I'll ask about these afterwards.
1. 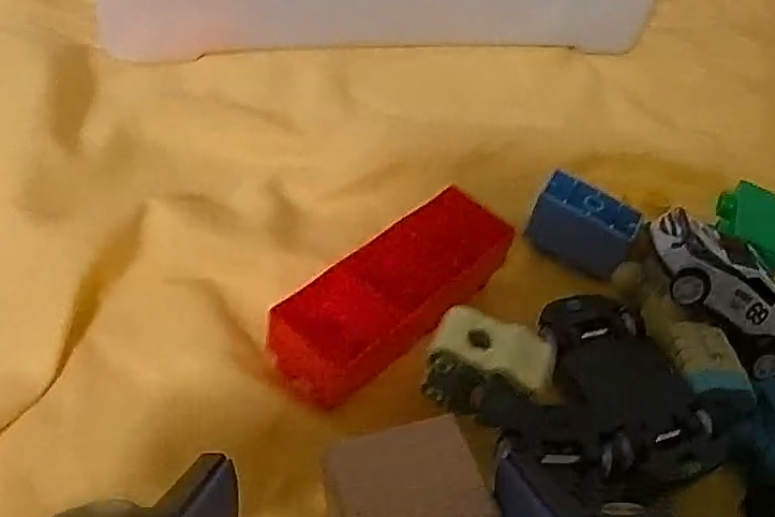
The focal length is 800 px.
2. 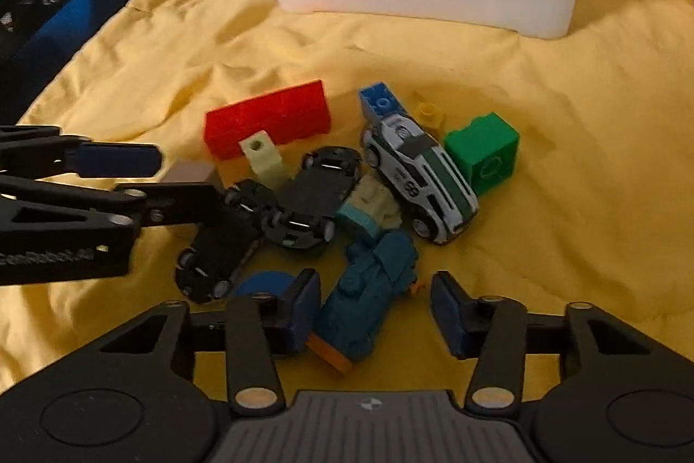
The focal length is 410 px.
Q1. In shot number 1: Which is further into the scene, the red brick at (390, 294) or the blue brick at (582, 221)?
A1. The blue brick

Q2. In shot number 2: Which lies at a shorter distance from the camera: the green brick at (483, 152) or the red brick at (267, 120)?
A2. The green brick

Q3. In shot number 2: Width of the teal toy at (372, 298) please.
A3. Approx. 2.4 cm

